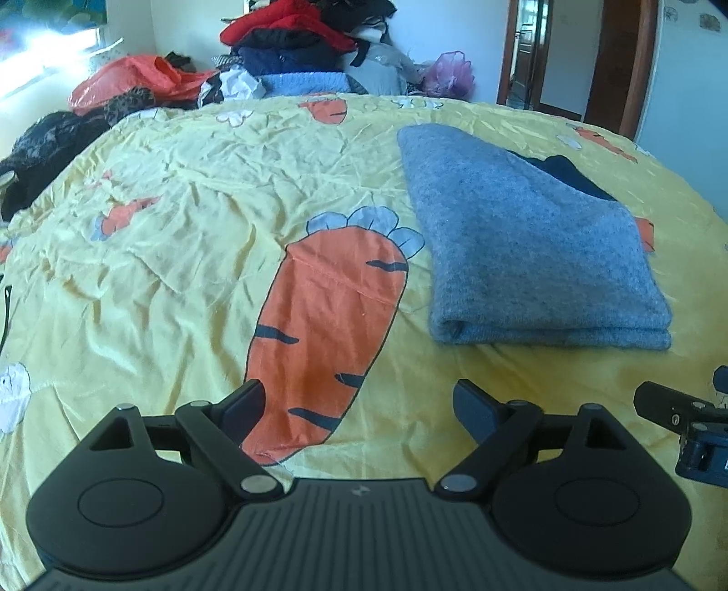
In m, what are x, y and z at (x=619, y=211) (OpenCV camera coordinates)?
(0.222, -0.076, 0.219)

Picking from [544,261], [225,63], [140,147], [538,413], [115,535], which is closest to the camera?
[115,535]

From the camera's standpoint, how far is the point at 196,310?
0.708ft

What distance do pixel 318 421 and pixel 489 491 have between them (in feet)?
0.393

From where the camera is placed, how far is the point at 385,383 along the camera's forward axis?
0.182 metres

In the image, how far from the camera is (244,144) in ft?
1.399

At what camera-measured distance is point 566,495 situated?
0.049 m

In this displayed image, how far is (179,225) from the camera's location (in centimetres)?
28.4

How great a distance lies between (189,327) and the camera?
0.205m

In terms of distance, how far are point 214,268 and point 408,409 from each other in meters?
0.177

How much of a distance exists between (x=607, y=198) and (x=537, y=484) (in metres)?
0.312

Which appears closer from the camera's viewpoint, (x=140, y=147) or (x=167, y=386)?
(x=167, y=386)

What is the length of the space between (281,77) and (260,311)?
2.961 ft

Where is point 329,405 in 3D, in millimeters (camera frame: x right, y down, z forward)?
(-15, 55, 173)

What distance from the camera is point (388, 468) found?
148 mm

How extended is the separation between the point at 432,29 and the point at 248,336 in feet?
7.987

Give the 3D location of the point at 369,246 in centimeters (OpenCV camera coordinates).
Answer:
(0.9, -4.3, 26.4)

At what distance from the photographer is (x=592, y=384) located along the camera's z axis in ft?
0.565

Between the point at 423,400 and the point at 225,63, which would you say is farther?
the point at 225,63

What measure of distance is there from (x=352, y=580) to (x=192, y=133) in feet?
1.984

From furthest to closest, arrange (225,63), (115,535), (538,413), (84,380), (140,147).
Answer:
(225,63) → (140,147) → (84,380) → (538,413) → (115,535)

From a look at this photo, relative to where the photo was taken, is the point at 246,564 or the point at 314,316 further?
the point at 314,316

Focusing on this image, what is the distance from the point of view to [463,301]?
175 mm
